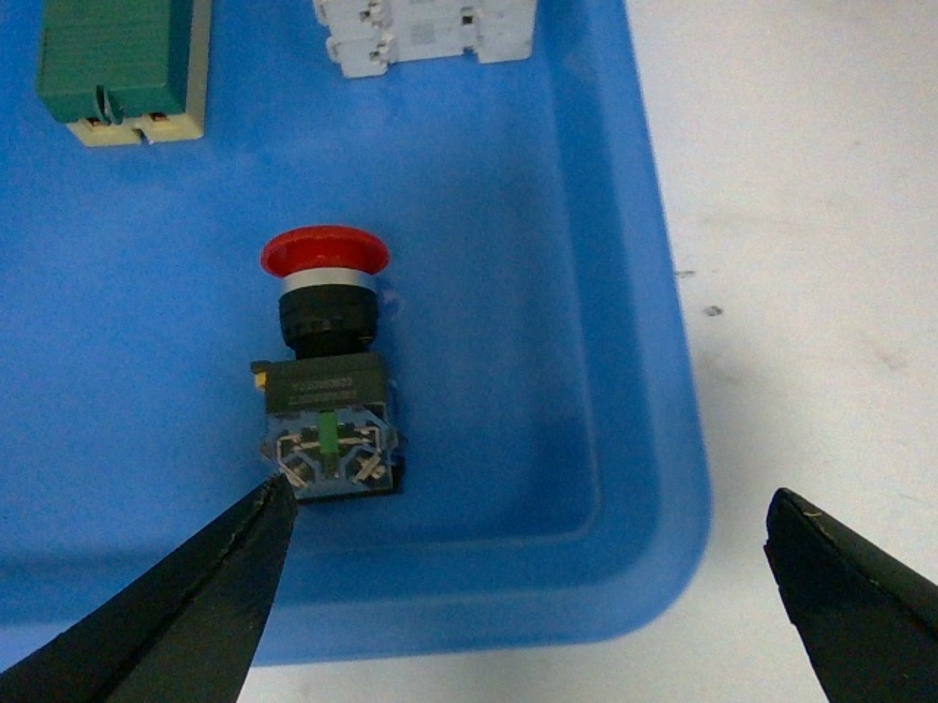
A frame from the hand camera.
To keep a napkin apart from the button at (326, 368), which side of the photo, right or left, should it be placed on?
right
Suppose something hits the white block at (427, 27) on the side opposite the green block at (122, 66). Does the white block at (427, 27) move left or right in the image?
left
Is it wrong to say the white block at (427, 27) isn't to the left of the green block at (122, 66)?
no
